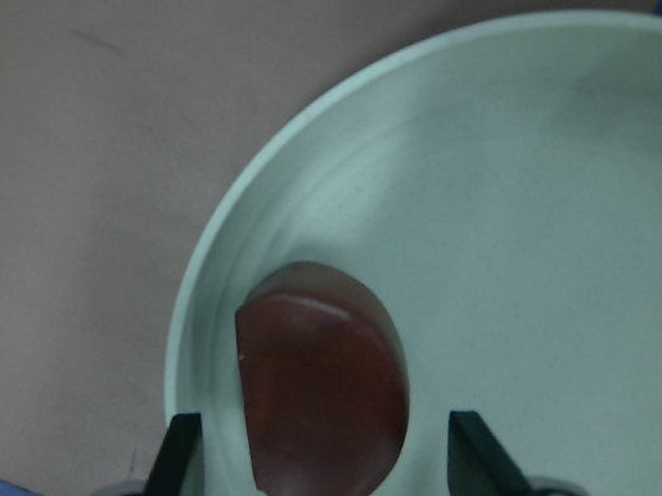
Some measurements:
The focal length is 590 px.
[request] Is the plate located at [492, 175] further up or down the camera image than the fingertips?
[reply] Up.
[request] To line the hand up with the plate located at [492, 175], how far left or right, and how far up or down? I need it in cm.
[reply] Right: 4.7cm, up: 7.1cm.
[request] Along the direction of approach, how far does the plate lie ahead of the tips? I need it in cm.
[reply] 1.0cm.
